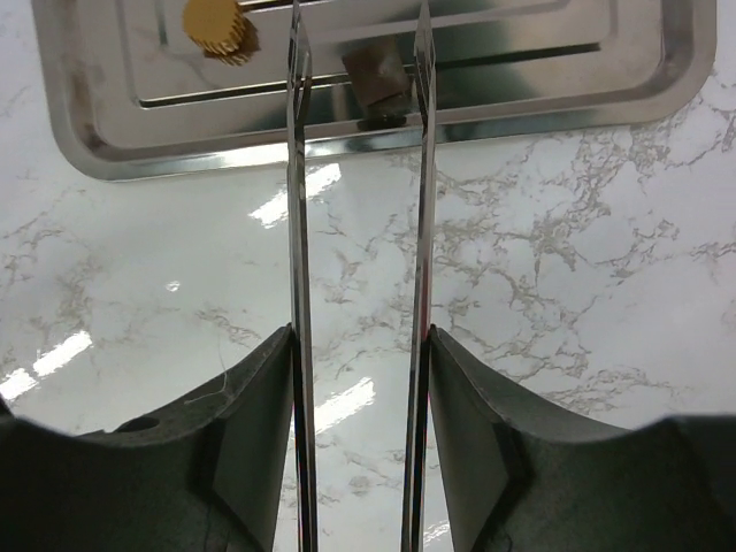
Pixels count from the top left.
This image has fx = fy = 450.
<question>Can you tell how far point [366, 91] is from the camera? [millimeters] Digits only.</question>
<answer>236</answer>
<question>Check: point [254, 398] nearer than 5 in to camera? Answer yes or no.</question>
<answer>yes</answer>
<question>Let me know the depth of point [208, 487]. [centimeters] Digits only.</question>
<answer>6.7</answer>
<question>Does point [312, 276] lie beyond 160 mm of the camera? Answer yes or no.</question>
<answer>yes</answer>
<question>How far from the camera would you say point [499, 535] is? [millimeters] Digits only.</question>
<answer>72</answer>
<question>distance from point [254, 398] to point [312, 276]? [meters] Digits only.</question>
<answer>0.165</answer>
